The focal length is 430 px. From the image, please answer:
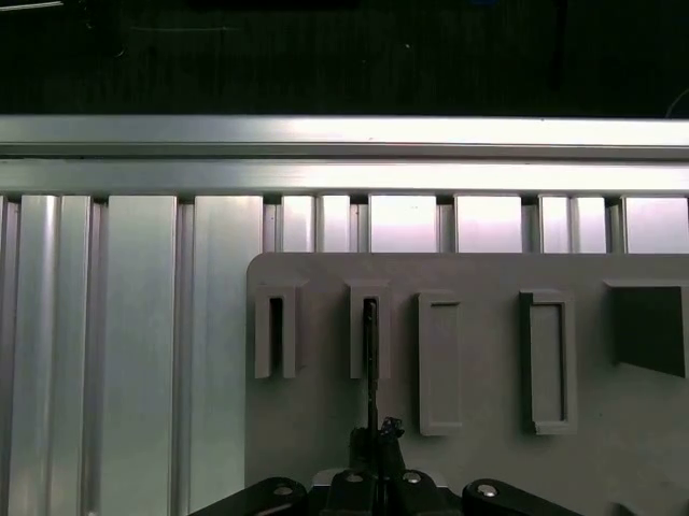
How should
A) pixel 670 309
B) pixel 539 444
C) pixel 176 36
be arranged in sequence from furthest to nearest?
pixel 176 36
pixel 539 444
pixel 670 309

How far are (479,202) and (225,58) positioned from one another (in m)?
0.99

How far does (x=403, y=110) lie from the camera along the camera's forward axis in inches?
39.77

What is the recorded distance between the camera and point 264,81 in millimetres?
1005

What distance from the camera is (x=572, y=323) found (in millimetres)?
176

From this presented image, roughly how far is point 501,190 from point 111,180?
17.8 cm

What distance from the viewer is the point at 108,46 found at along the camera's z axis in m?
1.01

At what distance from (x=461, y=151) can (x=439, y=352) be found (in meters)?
0.09

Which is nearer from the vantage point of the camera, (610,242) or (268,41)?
(610,242)

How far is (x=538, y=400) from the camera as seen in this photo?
0.17 m

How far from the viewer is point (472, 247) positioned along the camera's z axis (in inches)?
7.62

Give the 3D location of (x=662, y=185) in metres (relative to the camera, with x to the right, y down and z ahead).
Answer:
(0.149, -0.037, 0.197)

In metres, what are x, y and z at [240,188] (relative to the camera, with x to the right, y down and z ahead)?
(-0.046, -0.034, 0.193)

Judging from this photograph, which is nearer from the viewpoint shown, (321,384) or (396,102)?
(321,384)

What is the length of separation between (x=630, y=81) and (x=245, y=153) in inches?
47.04

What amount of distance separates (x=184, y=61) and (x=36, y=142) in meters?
0.95

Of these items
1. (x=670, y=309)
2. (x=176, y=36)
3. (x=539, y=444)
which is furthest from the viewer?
(x=176, y=36)

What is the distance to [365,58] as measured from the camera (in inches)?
39.97

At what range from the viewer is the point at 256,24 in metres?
1.01

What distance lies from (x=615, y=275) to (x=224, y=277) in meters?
0.17

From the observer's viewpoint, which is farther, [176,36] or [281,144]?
[176,36]

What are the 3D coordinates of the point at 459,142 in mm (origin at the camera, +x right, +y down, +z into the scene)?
(53, -56, 195)

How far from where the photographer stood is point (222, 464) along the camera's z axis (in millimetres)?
186
